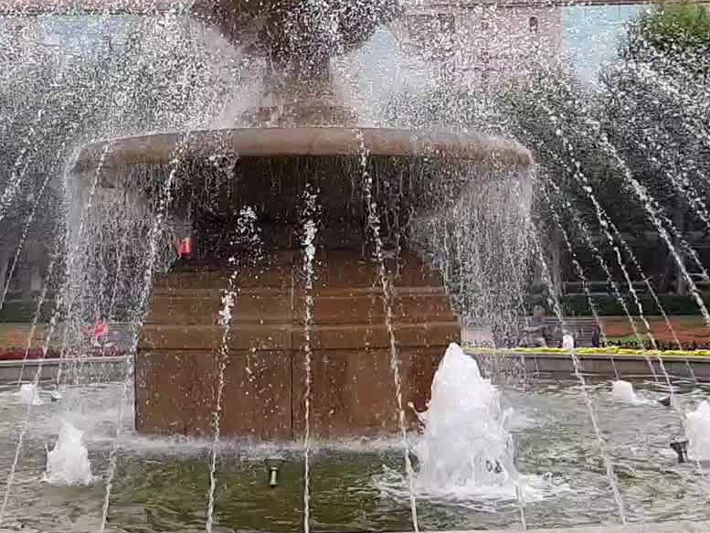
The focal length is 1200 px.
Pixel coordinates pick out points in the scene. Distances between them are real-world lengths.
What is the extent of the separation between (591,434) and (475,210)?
299 cm

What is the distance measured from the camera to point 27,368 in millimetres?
18525

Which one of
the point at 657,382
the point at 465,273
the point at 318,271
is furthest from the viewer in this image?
the point at 465,273

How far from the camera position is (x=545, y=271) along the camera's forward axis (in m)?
17.2

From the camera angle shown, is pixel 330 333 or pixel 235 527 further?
pixel 330 333

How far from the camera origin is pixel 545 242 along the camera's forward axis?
4268cm

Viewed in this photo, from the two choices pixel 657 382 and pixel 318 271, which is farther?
pixel 657 382

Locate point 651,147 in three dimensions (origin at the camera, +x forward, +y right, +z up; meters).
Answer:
(36.17, 8.89, 3.56)

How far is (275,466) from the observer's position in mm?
9412

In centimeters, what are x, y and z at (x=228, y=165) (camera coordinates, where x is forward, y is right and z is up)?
(1001, -106, 85)

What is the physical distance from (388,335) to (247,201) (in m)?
1.74

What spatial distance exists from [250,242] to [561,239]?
35882 millimetres

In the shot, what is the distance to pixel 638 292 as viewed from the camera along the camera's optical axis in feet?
150

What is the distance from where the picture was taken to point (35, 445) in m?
10.9

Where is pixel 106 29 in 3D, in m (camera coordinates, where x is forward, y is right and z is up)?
(35.24, -7.38, 7.03)

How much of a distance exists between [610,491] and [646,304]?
33375mm

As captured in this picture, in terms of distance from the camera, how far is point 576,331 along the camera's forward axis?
31.1 meters

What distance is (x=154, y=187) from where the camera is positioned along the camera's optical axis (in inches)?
415

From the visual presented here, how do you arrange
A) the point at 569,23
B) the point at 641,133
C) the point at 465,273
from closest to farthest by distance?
the point at 465,273, the point at 641,133, the point at 569,23

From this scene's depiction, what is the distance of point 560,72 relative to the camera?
111ft

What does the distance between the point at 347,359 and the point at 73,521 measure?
3451mm

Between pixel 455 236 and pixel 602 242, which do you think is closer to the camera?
pixel 455 236

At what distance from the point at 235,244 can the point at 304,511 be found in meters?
3.70
